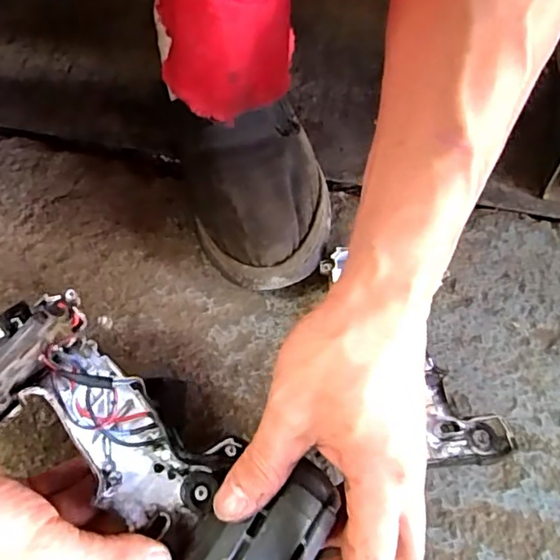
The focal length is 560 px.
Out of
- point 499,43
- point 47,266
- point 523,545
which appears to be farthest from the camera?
point 47,266

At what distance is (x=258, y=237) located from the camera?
38.0 centimetres

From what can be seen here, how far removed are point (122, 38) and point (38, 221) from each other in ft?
0.728

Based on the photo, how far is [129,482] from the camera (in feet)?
1.027

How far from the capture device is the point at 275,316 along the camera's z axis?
0.412 m

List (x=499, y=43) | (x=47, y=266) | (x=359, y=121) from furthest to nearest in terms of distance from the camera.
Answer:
(x=359, y=121)
(x=47, y=266)
(x=499, y=43)

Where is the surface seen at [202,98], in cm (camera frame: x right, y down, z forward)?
(-4.4, -10.4, 30.8)

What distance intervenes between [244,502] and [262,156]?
234mm

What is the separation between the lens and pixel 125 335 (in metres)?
0.397

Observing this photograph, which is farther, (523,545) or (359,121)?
(359,121)

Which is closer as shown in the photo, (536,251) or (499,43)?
(499,43)

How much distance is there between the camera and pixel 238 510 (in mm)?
278

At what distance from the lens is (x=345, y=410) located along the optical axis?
0.252m

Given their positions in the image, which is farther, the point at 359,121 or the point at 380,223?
the point at 359,121

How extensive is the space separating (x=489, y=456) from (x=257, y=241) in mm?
203

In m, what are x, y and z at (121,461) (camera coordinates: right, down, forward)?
(-0.088, 0.099, 0.316)

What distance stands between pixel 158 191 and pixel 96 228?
5.9 centimetres

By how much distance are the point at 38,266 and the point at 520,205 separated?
1.311 ft

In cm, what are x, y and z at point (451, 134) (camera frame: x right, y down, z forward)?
(7.6, -6.6, 24.6)

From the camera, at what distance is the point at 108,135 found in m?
0.487

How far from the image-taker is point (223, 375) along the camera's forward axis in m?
0.389

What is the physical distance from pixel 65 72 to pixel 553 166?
17.57 inches

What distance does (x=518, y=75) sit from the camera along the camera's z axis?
0.248 metres
